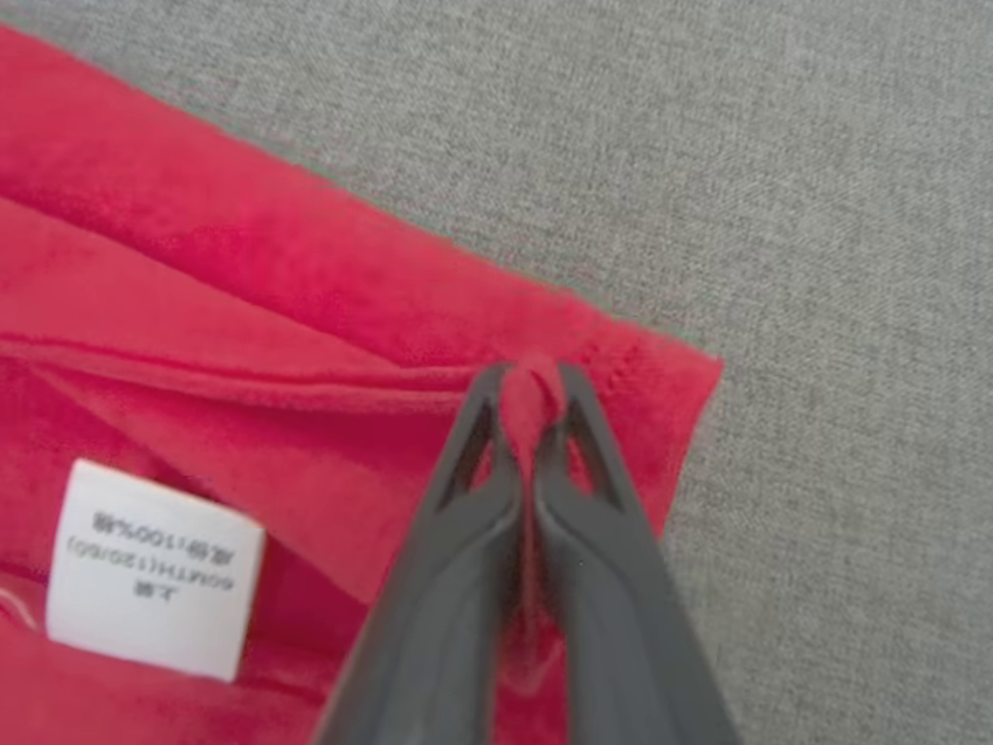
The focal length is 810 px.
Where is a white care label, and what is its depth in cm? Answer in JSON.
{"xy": [154, 567], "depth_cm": 10.0}
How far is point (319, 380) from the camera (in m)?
0.117
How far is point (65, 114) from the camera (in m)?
0.128
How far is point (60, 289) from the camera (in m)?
0.118
